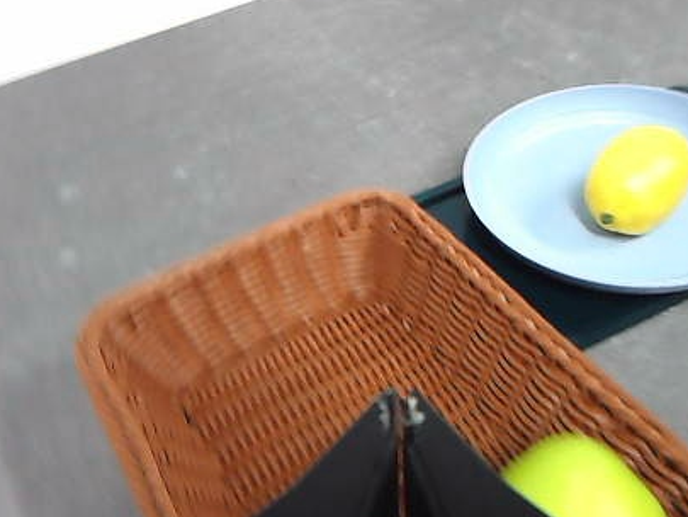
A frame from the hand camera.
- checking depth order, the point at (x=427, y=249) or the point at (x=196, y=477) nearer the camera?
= point at (x=196, y=477)
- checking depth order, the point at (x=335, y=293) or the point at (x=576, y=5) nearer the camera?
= point at (x=335, y=293)
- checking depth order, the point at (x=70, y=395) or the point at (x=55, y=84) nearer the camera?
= point at (x=70, y=395)
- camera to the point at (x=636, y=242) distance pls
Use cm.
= 46.0
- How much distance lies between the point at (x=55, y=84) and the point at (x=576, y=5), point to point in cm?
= 46.8
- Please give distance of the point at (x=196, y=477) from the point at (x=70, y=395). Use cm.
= 12.6
